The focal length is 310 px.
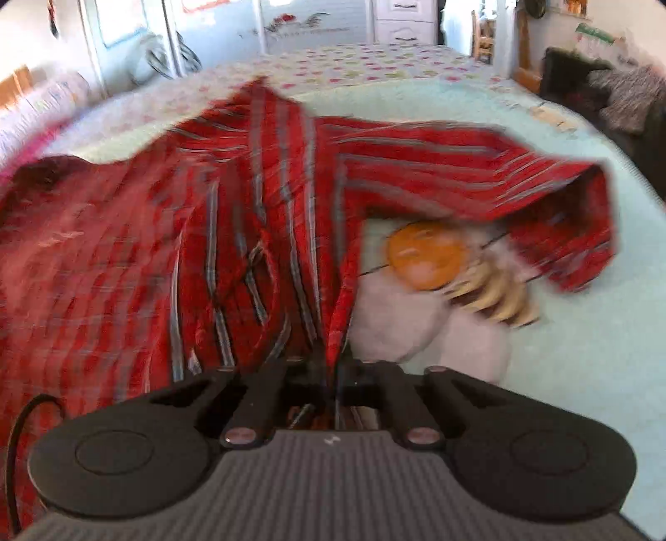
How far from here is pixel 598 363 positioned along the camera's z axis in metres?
0.123

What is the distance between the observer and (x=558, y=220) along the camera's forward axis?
17.9 cm

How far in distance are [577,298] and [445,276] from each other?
9.1 centimetres

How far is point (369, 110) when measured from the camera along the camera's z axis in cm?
38.2

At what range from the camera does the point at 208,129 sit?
13.40 inches

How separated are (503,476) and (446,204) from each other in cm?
19.2

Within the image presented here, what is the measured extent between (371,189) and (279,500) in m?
0.210

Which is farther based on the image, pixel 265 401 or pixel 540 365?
pixel 540 365

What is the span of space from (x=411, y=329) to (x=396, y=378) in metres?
0.076

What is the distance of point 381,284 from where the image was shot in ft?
0.584

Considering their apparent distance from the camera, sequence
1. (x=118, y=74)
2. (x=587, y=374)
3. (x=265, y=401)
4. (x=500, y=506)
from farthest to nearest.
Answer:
(x=118, y=74) → (x=587, y=374) → (x=265, y=401) → (x=500, y=506)

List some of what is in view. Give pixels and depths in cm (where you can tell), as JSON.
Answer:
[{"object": "sleeve", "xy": [541, 195]}, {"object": "pale green cover", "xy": [583, 333], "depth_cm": 13.6}]

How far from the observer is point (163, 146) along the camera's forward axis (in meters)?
0.332

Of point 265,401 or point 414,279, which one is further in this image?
point 414,279

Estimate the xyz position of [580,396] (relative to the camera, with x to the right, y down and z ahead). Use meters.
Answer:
(0.124, 0.060, 0.114)

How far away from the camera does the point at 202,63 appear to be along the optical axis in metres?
1.496

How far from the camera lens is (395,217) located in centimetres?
21.7

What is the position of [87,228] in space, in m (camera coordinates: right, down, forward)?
(-0.275, -0.056, 0.251)
